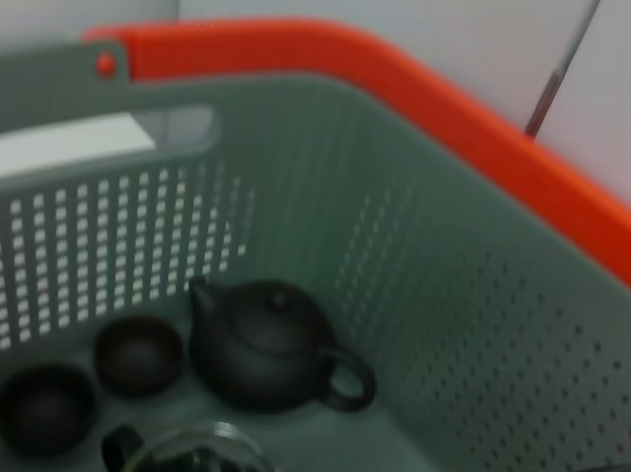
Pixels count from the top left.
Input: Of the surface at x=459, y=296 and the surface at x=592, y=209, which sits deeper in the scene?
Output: The surface at x=459, y=296.
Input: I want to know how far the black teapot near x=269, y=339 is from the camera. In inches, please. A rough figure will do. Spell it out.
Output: Sixteen inches.
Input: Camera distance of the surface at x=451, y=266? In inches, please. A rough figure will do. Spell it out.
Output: Fifteen inches.
